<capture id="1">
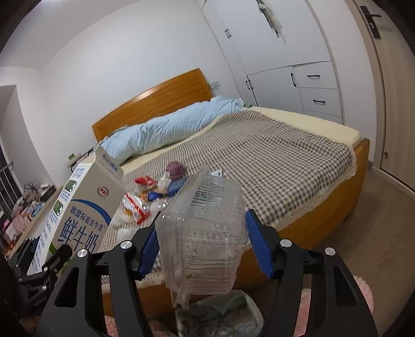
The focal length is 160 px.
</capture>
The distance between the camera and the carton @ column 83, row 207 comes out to 0.153 metres.
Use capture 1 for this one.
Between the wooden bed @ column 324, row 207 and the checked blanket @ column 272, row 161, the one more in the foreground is the wooden bed.
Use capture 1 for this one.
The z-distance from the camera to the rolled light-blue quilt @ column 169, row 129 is 1.080 metres.
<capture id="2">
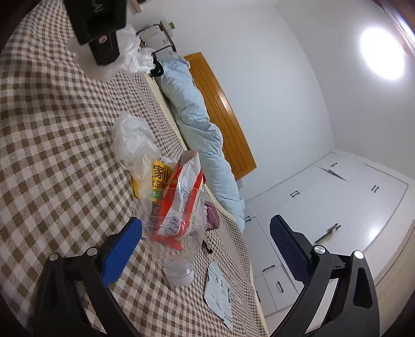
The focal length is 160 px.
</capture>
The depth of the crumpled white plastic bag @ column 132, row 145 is 0.153 metres.
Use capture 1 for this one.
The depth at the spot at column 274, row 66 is 1.143 metres.
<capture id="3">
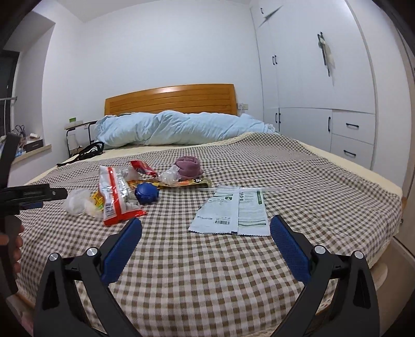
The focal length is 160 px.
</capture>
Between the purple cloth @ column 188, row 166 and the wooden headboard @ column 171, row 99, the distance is 1.702 metres.
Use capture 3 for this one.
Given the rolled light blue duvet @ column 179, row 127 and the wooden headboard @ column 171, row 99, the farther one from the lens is the wooden headboard.
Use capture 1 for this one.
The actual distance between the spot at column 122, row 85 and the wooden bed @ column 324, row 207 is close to 2.440 metres.
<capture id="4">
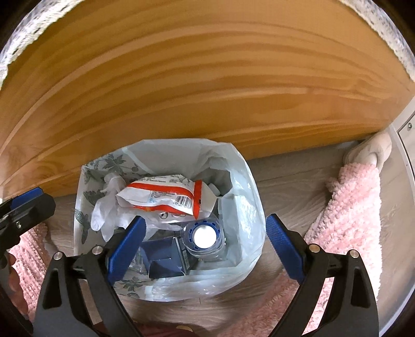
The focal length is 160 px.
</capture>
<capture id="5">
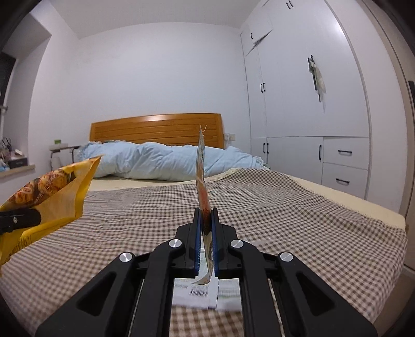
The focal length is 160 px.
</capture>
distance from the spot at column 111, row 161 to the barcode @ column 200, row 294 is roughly 1.059 metres
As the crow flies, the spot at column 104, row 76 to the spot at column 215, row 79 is 1.606 metres.
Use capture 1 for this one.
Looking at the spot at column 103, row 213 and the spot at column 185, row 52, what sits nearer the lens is the spot at column 103, row 213.
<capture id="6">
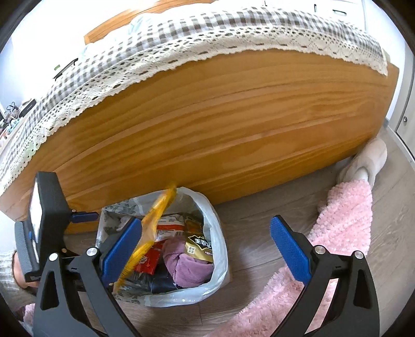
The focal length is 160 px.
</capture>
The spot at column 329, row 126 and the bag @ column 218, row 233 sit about 0.299 metres from each other.
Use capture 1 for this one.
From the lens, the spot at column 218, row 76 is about 2.014 metres away.
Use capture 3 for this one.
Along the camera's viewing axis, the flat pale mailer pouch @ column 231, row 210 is 0.281 metres out.
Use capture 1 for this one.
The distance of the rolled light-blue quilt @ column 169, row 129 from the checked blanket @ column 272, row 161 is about 0.809 metres.
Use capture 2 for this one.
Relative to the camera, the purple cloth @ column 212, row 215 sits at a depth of 0.403 metres.
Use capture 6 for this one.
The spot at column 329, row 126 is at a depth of 0.245 metres.
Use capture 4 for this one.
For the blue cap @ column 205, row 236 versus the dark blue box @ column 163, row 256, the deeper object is the blue cap.
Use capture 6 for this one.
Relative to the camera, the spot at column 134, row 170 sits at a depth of 0.248 metres.
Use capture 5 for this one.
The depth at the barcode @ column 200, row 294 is 0.169 metres.
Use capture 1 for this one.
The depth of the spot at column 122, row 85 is 1.767 metres.
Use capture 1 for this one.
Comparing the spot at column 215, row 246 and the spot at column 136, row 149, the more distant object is the spot at column 136, row 149.
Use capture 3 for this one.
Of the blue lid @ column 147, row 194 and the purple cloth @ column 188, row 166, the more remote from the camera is the purple cloth.
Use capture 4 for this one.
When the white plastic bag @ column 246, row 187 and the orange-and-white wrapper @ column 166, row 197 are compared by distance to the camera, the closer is the white plastic bag.
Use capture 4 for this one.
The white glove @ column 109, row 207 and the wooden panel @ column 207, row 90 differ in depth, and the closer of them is the wooden panel.
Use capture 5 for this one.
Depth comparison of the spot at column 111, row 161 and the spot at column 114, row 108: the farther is the spot at column 114, row 108.
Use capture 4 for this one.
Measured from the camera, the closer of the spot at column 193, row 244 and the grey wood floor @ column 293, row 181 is the spot at column 193, row 244.
